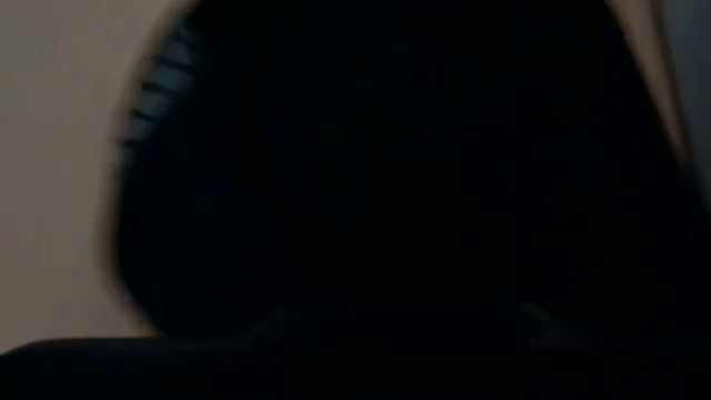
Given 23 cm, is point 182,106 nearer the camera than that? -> yep
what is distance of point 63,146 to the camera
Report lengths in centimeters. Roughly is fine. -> 13 cm
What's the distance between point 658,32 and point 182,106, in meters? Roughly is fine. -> 0.19 m
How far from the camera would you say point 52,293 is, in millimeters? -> 121 mm
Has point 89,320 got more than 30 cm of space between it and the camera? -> nope
